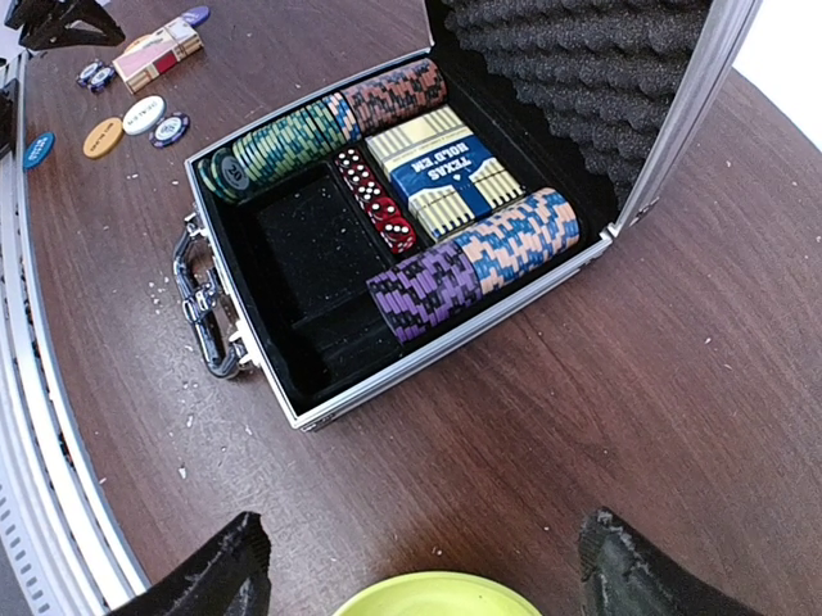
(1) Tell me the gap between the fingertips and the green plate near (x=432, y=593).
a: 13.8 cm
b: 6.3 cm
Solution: a
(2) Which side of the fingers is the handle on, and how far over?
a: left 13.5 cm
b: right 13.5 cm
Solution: a
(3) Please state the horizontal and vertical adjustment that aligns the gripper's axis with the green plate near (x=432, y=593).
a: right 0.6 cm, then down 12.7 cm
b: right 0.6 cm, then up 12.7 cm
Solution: a
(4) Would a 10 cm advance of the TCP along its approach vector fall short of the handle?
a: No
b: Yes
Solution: b
